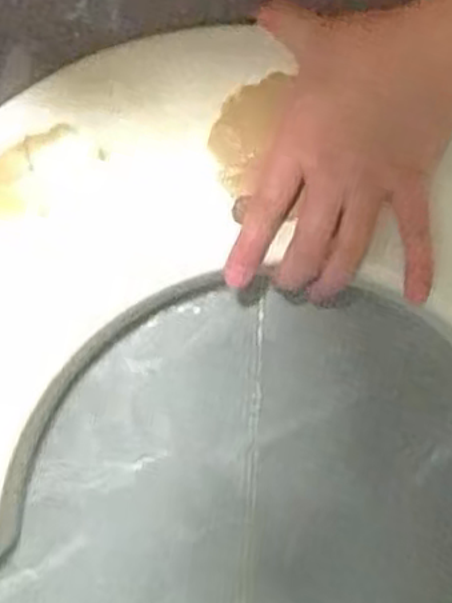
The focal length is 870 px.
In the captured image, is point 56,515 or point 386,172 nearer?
point 386,172

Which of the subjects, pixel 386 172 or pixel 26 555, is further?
pixel 26 555

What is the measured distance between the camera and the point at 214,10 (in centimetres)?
51.5

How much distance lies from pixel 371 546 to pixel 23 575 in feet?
0.600

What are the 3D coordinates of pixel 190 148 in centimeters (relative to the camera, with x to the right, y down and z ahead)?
(-1.9, -8.0, 45.0)

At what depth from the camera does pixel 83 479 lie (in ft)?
1.597

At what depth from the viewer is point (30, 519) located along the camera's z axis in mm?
484

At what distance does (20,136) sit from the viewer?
1.471 feet

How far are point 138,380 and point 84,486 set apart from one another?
61 mm

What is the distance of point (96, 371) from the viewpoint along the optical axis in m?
0.494

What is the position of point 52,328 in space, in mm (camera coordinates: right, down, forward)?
(-87, 13, 448)

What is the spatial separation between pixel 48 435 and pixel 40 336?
2.76 inches

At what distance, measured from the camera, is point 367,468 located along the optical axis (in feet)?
1.581

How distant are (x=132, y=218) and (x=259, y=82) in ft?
0.320

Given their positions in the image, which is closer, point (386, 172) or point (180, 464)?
point (386, 172)

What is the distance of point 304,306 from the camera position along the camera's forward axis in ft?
1.592

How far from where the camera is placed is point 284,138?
43.9 centimetres

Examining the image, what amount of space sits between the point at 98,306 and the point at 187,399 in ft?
0.256

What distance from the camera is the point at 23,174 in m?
0.448

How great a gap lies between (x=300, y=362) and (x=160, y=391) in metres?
0.079

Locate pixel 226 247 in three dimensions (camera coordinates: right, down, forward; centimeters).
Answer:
(0.0, -2.8, 44.5)
